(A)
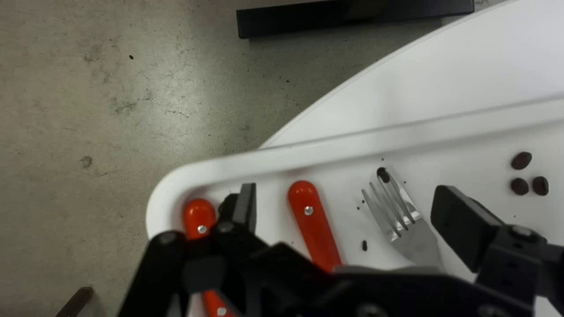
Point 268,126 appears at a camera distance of 917 mm.
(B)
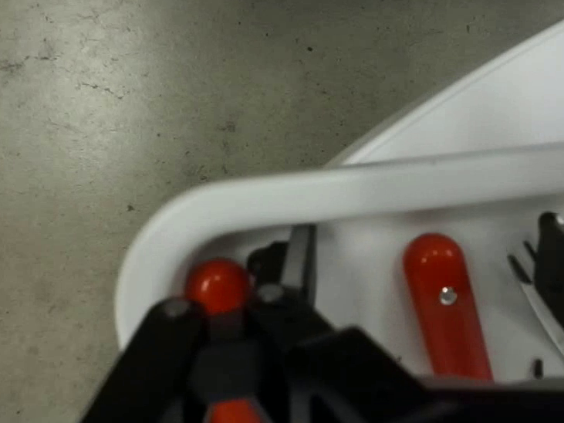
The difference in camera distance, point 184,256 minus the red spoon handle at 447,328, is -21 mm.
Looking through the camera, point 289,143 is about 888 mm away.
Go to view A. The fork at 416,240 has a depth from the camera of 192 mm.
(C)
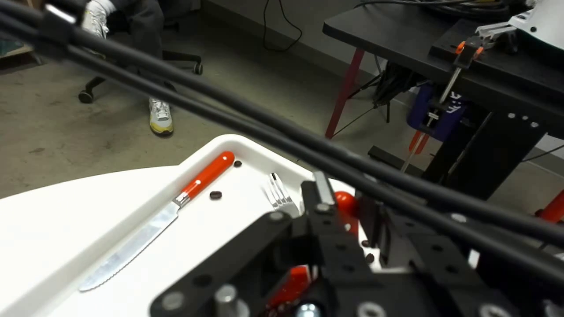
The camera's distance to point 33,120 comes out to 1504 mm.
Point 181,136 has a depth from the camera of 1583 mm.
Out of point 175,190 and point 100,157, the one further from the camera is point 100,157.
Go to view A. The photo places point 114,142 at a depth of 912 mm.
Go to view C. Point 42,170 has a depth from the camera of 1292 mm.
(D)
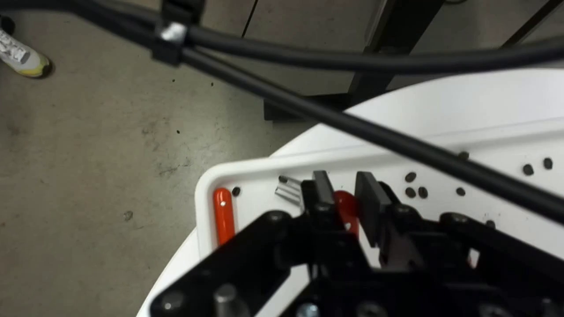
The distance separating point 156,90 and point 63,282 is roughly 714 mm.
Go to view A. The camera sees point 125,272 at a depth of 951 mm.
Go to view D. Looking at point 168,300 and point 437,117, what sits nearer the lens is point 168,300.
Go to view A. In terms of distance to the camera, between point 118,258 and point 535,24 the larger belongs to point 118,258.
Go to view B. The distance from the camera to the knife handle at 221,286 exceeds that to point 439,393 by 52 mm.
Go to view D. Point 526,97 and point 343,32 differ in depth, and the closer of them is point 526,97.
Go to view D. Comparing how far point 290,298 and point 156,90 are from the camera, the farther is point 156,90.
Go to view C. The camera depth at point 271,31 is 2591 mm.
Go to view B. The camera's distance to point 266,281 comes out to 149 mm.
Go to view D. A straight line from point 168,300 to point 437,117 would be 337 mm long.
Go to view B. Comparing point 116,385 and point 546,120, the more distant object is point 546,120.
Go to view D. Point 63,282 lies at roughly 1060 mm from the camera.
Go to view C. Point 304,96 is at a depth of 2082 mm.
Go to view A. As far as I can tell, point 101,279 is 951 mm from the camera.
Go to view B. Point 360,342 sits 98 mm from the camera.
